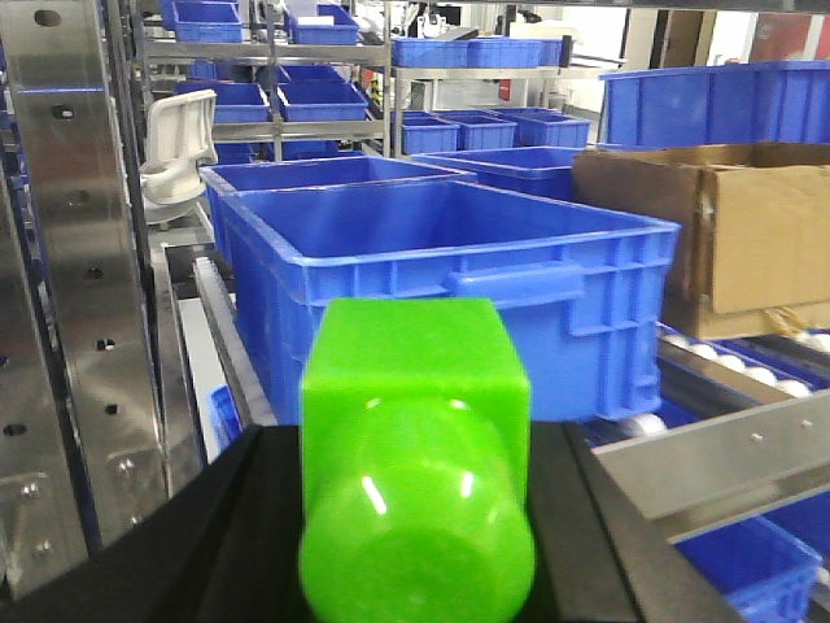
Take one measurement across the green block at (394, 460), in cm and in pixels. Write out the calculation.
Actual size ~ 3.2 cm
Edge pixels: (301, 460), (528, 460)
Apparent size = 528 - 301 = 227 px
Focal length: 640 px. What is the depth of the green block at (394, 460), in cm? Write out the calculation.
Depth = focal length * actual size / apparent size = 640 * 3.2 / 227 = 9.0 cm
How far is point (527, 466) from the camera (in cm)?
9.9
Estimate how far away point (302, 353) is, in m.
0.478
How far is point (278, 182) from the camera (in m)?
1.057
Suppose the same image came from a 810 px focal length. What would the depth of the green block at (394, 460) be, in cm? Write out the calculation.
Depth = focal length * actual size / apparent size = 810 * 3.2 / 227 = 11.4 cm
